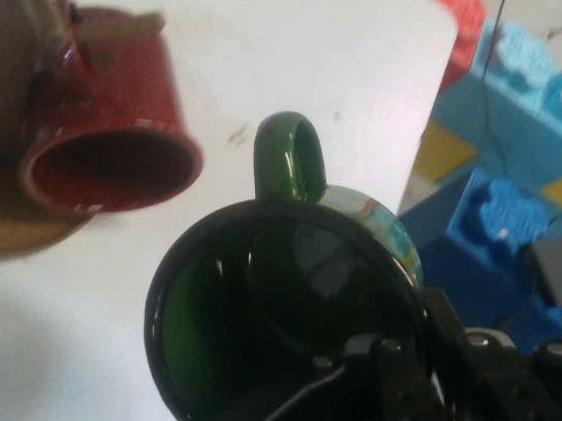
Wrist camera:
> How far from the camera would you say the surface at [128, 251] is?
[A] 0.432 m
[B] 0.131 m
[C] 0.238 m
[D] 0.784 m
A
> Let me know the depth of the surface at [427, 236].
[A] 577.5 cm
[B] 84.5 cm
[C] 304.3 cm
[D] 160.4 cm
B
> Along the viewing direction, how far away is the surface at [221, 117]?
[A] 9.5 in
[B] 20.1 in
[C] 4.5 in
B
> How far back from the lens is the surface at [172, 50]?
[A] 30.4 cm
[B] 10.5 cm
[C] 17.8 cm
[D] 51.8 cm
D
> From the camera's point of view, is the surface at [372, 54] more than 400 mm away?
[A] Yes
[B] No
A
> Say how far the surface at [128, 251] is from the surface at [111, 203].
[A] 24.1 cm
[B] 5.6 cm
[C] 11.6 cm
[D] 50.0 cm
B
